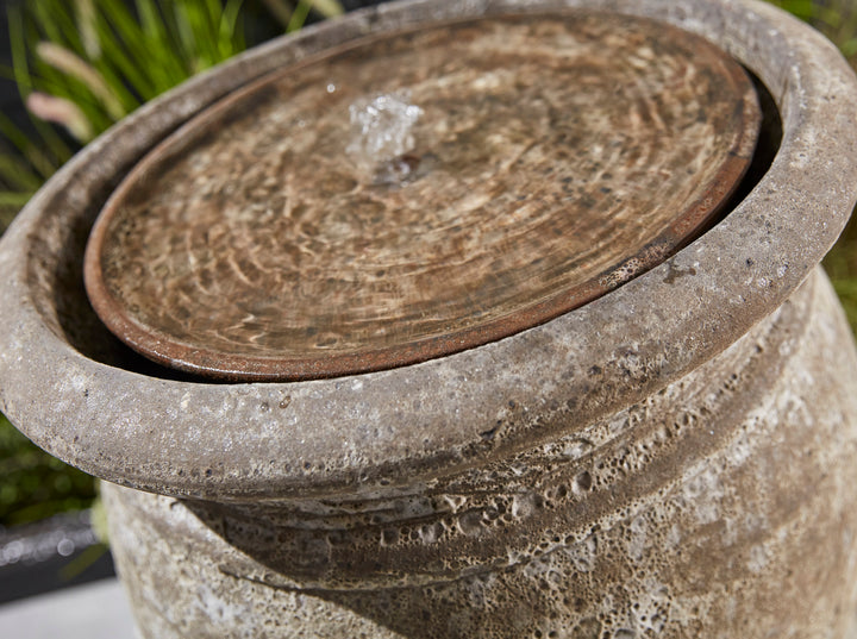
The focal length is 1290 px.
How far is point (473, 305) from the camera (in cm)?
59.2
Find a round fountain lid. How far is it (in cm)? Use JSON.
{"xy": [418, 193], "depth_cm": 67.9}
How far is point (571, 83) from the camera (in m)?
0.73
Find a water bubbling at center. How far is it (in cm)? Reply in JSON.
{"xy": [382, 133], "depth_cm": 72.4}
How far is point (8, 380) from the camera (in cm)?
60.5
